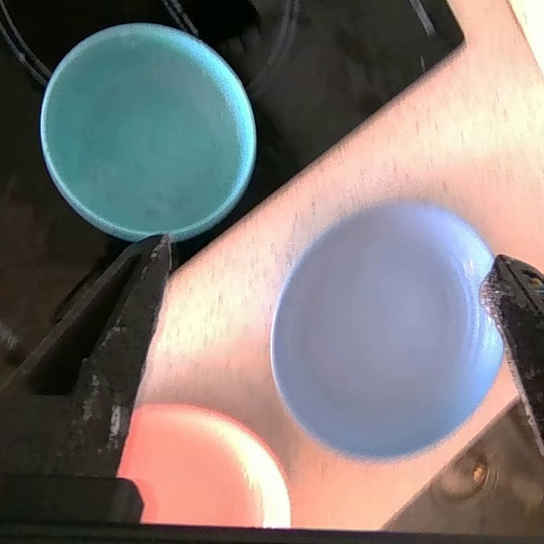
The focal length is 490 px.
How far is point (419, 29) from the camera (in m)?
0.381
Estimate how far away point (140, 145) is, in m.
0.318
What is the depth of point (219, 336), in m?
0.360
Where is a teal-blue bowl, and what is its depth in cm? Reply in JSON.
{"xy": [147, 112], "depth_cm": 31.5}
